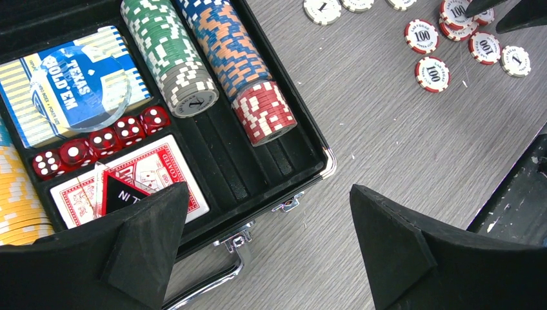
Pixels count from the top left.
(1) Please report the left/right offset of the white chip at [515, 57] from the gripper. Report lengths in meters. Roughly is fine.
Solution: right: 0.28
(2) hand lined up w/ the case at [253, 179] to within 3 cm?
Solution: No
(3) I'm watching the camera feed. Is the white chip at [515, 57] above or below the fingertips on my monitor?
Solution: Above
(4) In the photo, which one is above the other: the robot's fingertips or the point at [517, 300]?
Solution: The robot's fingertips
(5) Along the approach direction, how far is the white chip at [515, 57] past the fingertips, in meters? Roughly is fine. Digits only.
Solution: 0.20
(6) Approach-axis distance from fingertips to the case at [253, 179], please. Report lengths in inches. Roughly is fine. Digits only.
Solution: 2
